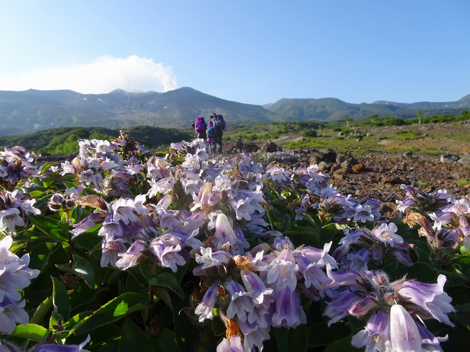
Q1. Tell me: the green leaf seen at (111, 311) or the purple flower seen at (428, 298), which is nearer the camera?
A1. The purple flower.

